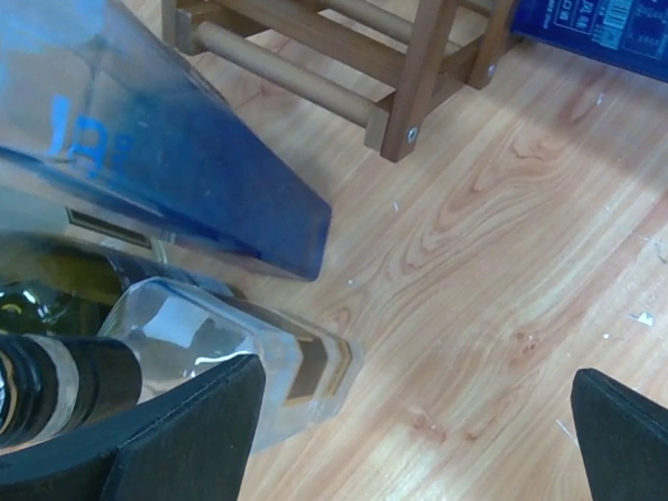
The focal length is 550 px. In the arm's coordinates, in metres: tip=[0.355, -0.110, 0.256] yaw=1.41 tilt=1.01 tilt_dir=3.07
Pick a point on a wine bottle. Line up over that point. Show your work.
Wine bottle: at (13, 282)
Spot straight below the gripper: (471, 376)
Offset right in the image: about -0.160 m
Offset up in the image: about 0.032 m
Image right, in the arm's axes = (cos(yaw), sin(yaw)) = (cos(1.41), sin(1.41)) = (0.160, 0.987)
Image up, in the arm's axes = (-sin(yaw), cos(yaw)) = (-0.987, 0.160)
Move = offset right * image right + offset up * image up = -0.160 * (0.160, 0.987) + 0.032 * (-0.987, 0.160) = (-0.057, -0.153) m
Goal = tip + move = (0.355, -0.110) + (-0.057, -0.153) = (0.298, -0.263) m
Distance to move = sqrt((-0.057)^2 + (-0.153)^2) = 0.163 m
Lined up before moving (within 0.02 m)? 0.163 >= 0.02, so no
